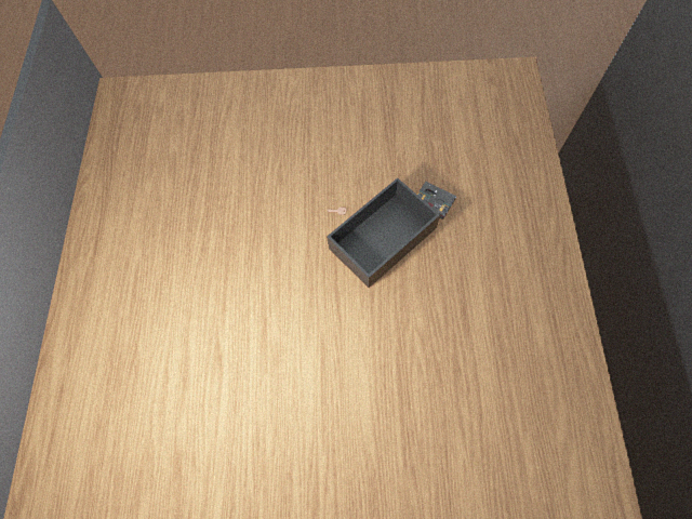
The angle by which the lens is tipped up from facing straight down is 24°.
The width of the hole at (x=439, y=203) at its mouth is 0.8 inches.
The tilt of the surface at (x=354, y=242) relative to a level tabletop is 0°.
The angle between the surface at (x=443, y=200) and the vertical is 84°.
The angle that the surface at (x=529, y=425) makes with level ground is 0°.
